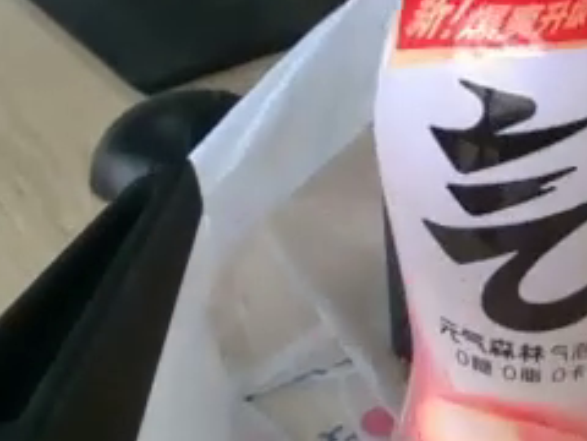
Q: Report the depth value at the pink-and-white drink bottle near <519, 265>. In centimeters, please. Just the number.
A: 13.5
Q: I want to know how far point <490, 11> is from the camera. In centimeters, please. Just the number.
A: 11.7
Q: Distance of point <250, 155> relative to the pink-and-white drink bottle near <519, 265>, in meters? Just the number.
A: 0.164
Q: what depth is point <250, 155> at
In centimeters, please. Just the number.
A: 28.8
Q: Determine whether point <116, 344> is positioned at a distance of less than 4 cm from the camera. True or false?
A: False
